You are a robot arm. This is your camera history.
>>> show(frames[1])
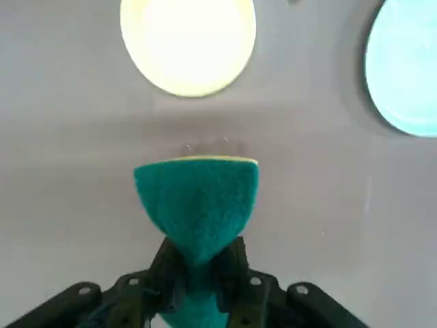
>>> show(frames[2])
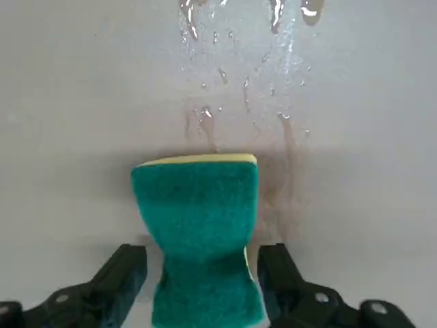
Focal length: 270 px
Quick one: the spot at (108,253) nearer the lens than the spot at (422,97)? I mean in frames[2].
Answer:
No.
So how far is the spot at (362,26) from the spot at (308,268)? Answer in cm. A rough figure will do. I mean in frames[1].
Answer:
About 31 centimetres.
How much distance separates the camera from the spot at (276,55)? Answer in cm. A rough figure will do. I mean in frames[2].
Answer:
About 15 centimetres from the camera.
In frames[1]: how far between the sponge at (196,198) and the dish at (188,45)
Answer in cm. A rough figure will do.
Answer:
21 centimetres or so.
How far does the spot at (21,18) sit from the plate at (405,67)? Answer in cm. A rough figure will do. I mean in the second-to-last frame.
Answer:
~41 centimetres
